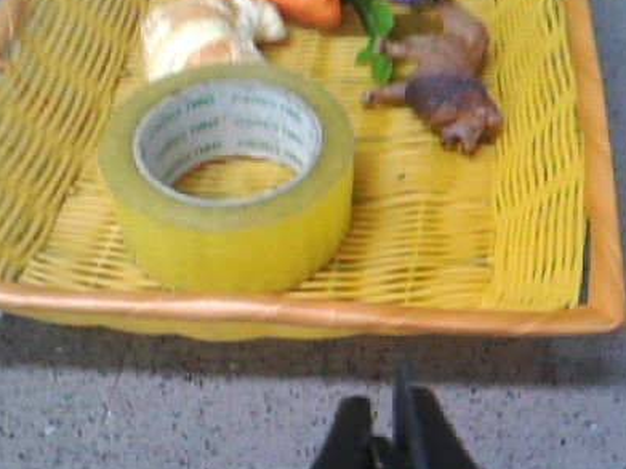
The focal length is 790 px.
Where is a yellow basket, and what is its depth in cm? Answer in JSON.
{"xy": [495, 242], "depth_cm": 37.7}
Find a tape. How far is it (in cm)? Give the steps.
Location: (263, 242)
Edges: (104, 177), (351, 177)
Apparent size = 351 - 104 = 247 px
Physical size ≈ 10.3 cm
Distance = focal length · physical size / apparent size = 790 · 10.3 / 247 = 32.9 cm
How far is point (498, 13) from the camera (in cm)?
49.0
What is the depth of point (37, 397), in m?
0.330
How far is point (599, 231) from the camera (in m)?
0.313
